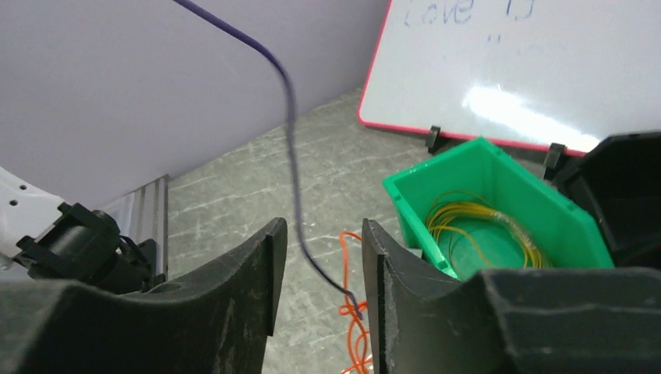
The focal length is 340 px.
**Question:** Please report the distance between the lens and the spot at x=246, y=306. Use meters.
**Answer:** ~0.081 meters.

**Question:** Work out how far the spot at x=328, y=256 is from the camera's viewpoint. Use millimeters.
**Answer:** ~409 millimeters.

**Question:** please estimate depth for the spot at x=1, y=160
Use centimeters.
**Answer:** ~55.9 centimeters.

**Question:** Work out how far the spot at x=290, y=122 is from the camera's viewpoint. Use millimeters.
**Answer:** ~700 millimeters.

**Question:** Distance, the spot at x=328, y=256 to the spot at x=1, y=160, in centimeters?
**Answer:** ~58.4 centimeters.

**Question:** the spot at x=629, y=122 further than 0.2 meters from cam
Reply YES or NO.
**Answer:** YES.

